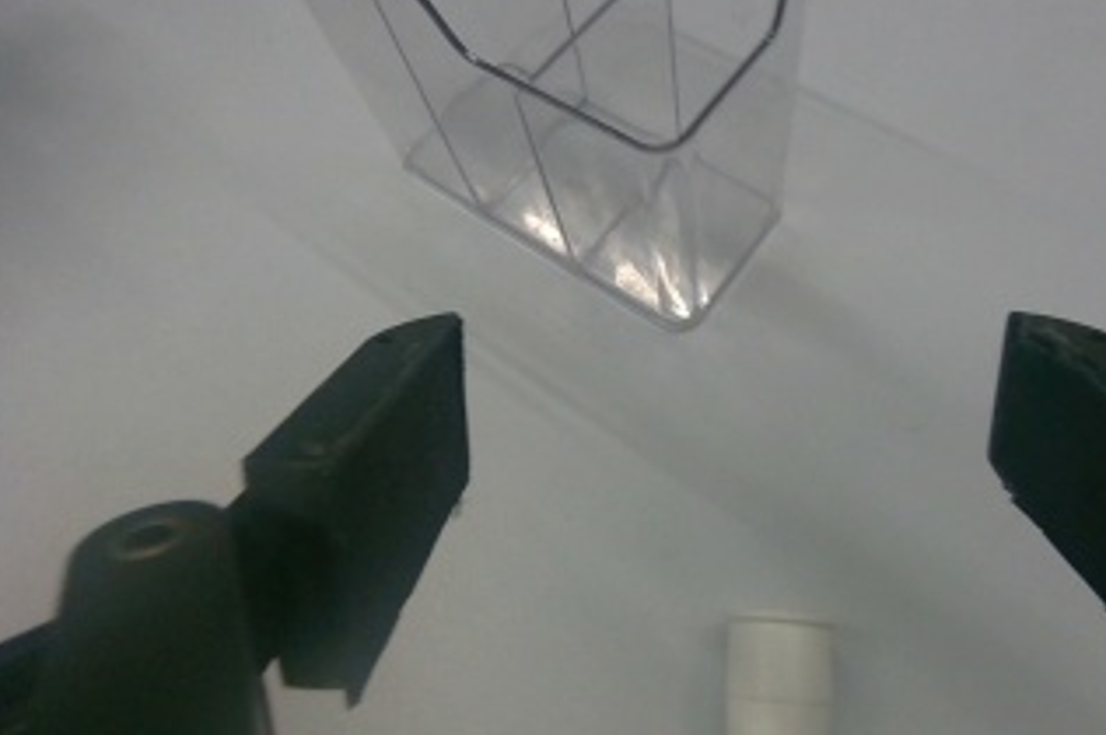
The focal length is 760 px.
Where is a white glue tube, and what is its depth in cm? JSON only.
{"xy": [778, 642], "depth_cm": 18.7}
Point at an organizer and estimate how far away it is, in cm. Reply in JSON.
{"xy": [621, 50], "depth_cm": 21.1}
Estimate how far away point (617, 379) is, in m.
0.226
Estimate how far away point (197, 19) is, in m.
0.315
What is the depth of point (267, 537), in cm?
6.5
